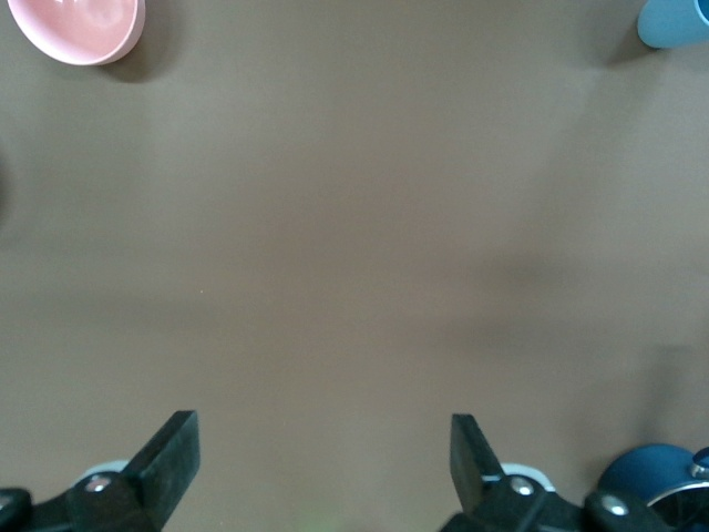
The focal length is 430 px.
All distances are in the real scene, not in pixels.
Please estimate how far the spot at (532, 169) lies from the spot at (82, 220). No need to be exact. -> 0.57 metres.
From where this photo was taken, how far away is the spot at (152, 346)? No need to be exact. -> 0.58 metres.
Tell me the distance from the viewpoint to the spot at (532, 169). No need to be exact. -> 0.51 metres.
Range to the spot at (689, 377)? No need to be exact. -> 0.57 metres.
